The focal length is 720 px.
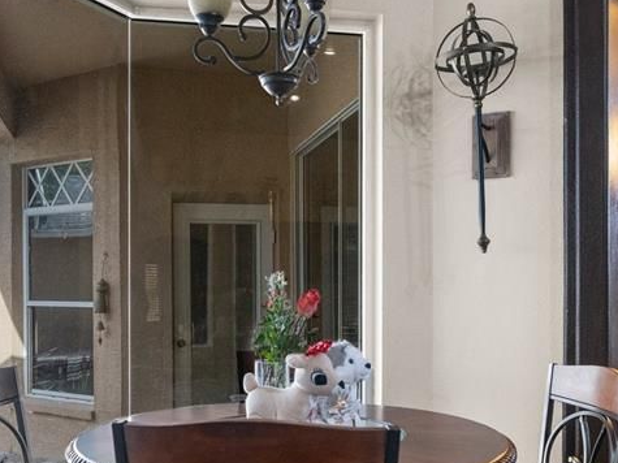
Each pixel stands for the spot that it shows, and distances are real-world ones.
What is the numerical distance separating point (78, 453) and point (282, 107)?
176cm

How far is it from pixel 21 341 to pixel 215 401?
2.64 ft

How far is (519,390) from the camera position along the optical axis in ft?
8.70

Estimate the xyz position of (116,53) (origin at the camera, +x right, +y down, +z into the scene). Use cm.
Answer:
(-74, -67, 279)

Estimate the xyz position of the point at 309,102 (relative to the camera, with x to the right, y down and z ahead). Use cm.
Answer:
(0, -52, 301)

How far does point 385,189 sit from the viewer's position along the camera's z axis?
114 inches

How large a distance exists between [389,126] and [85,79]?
3.86 ft

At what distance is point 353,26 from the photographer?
2.95 meters

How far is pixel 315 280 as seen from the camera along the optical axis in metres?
2.98

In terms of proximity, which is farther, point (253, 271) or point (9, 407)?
point (253, 271)

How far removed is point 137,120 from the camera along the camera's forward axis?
2.84 metres

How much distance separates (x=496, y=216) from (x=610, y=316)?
0.54 meters

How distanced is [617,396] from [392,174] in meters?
1.34

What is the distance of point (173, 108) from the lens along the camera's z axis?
2.89 metres

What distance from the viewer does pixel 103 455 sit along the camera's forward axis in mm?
1558

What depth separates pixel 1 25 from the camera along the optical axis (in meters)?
2.43

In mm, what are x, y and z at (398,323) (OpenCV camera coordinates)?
(354, 368, 2851)

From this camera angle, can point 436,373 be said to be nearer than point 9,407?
No

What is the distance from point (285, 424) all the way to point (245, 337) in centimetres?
184

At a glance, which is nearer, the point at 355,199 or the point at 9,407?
the point at 9,407

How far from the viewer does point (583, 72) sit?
2561 millimetres
